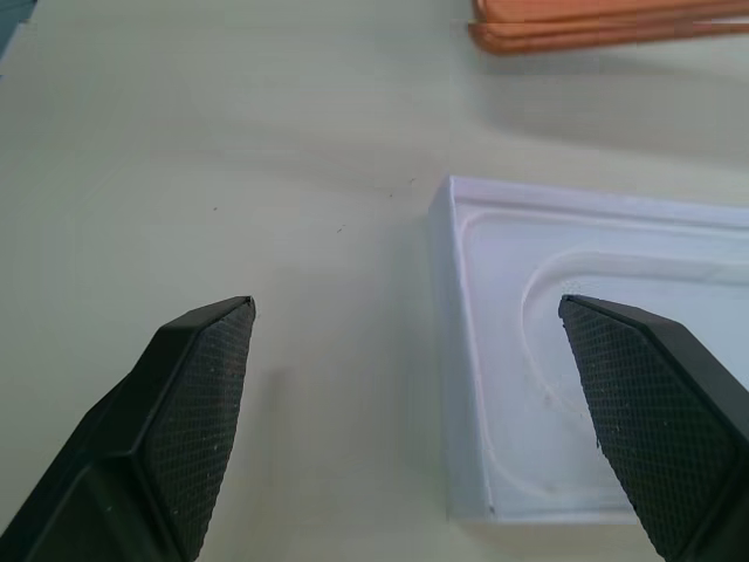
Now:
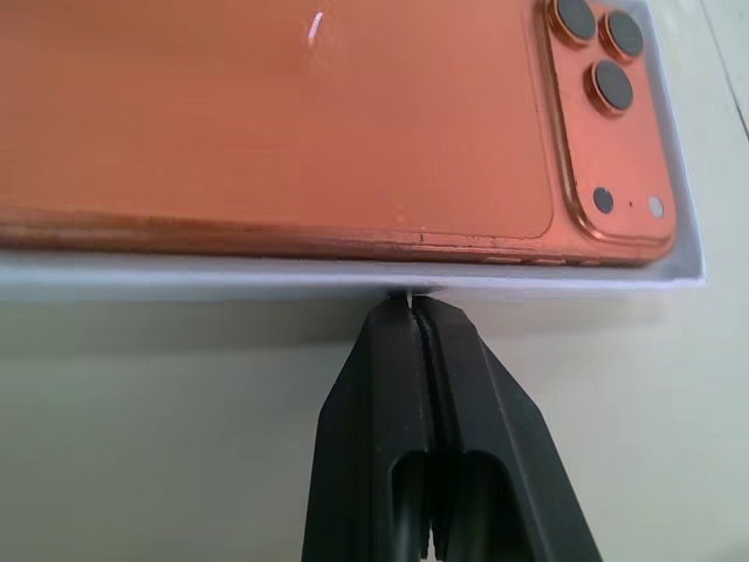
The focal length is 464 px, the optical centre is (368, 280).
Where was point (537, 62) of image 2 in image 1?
out of view
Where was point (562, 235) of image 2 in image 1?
out of view
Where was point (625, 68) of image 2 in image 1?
out of view
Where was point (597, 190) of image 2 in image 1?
out of view
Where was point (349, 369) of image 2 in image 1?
on the gripper
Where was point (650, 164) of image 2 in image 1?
out of view
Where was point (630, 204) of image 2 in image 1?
out of view
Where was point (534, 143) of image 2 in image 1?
out of view
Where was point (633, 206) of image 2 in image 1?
out of view
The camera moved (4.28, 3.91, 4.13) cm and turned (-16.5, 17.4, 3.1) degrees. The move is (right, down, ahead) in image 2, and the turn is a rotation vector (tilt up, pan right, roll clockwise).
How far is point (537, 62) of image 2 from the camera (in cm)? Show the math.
In image 1: out of view, so can't triangulate
Depth by eye: about 11.8 cm
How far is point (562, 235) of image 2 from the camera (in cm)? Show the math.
In image 1: out of view, so can't triangulate
Depth by eye: about 10.8 cm
